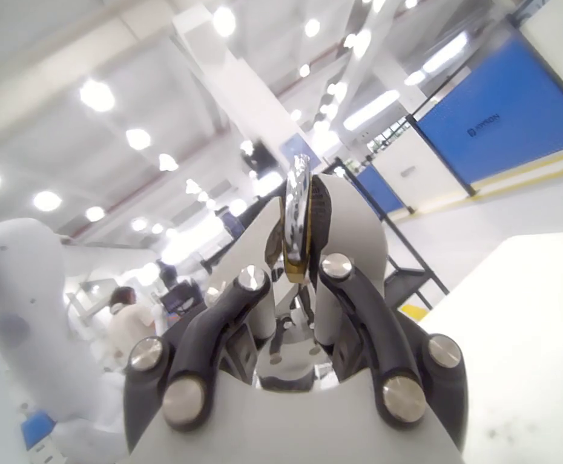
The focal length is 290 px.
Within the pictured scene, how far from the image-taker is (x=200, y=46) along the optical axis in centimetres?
349.5

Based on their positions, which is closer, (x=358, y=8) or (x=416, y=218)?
(x=416, y=218)

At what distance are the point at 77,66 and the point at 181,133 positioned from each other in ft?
6.74

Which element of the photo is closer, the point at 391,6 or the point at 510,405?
the point at 510,405

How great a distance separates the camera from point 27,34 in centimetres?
306.9

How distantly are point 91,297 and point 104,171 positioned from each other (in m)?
2.36

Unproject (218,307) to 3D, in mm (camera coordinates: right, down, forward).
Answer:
(-18, 21, 86)

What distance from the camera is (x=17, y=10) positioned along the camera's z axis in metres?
2.79

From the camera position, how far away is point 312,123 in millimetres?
6095

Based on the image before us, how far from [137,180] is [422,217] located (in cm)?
510.8

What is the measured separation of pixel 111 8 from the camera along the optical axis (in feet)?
10.69

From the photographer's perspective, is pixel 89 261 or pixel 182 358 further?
pixel 89 261

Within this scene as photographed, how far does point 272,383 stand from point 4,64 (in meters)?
4.82

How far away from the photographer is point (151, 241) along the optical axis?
6.20 m

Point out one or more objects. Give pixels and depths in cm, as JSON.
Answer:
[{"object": "padlock", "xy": [295, 223], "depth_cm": 10.6}]

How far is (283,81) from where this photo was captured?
5.44 metres

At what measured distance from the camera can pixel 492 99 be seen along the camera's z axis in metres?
1.98

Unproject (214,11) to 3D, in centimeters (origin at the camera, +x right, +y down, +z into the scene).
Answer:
(-89.8, -290.4, 357.0)
